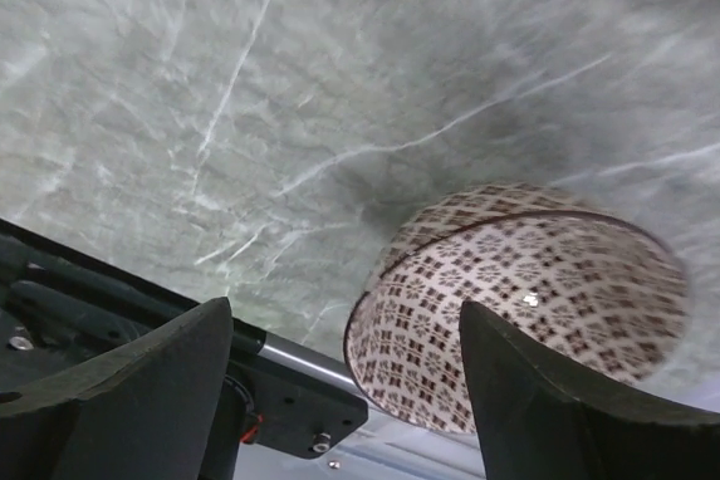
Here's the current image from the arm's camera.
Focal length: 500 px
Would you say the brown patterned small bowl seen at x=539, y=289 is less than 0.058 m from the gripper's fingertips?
no
